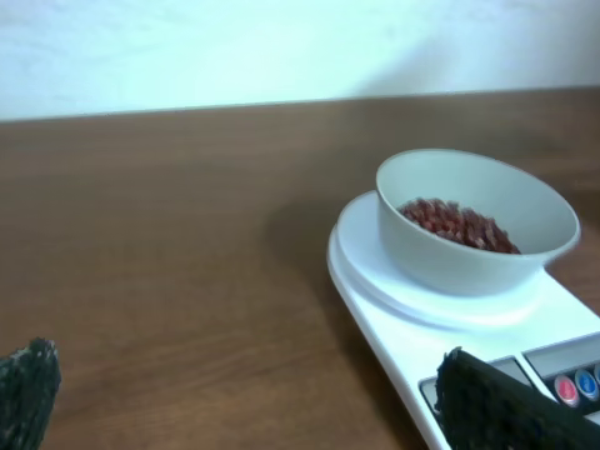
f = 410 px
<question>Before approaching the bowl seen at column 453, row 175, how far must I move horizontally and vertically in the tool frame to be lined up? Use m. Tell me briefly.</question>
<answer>Move the gripper 0.152 metres right and 0.029 metres down.</answer>
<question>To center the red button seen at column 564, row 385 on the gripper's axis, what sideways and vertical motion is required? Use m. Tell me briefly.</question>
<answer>It's 0.175 metres right and 0.108 metres down.</answer>
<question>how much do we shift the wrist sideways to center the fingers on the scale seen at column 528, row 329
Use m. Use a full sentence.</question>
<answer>To be in line with the scale seen at column 528, row 329, the fingertips should slide 0.171 metres right.</answer>
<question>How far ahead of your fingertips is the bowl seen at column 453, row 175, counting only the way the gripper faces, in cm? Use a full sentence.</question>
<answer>The gripper's remaining advance to be level with the bowl seen at column 453, row 175 is 22.6 centimetres.</answer>
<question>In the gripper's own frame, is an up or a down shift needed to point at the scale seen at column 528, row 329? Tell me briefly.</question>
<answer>The gripper should go down.</answer>
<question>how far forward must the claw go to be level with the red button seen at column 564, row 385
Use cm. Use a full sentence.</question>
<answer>The gripper's remaining advance to be level with the red button seen at column 564, row 385 is 9.4 centimetres.</answer>
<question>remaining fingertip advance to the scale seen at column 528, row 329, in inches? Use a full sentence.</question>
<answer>The gripper's remaining advance to be level with the scale seen at column 528, row 329 is 5.0 inches.</answer>
